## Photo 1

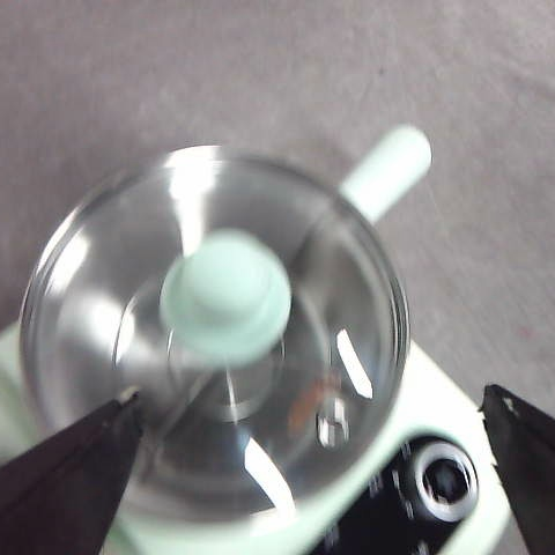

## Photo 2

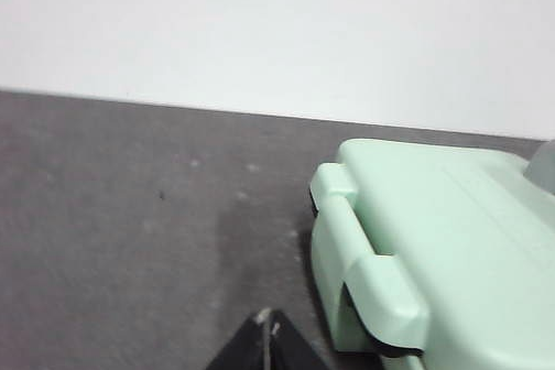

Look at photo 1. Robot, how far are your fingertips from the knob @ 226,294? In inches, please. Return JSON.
{"estimate_in": 2.7}
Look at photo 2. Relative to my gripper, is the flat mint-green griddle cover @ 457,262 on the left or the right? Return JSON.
{"estimate": "right"}
